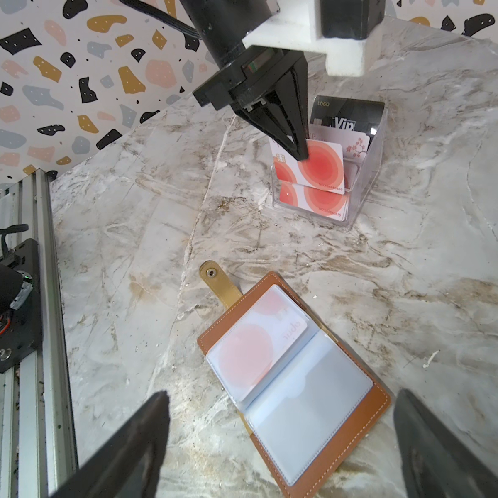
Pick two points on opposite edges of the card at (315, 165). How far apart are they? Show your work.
Physical size: about 8.0 cm
Edge pixels: (273, 159), (343, 169)
Apparent size = sqrt((343 - 273)^2 + (169 - 159)^2) = 71 px
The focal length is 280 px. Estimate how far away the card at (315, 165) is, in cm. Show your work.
Distance from the camera = focal length * physical size / apparent size = 280 * 8.0 / 71 = 31.5 cm
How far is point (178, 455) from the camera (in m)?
0.24
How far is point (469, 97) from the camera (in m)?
0.37
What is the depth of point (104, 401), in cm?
28.2
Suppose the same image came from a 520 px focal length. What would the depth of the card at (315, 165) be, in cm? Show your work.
Distance from the camera = focal length * physical size / apparent size = 520 * 8.0 / 71 = 58.6 cm
